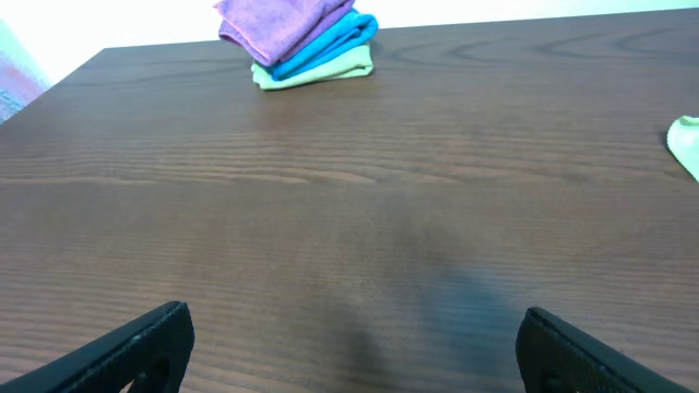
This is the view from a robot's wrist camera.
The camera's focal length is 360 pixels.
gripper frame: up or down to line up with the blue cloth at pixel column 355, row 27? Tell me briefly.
Move the gripper up.
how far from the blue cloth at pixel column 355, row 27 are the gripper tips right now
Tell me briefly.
approx 425 millimeters
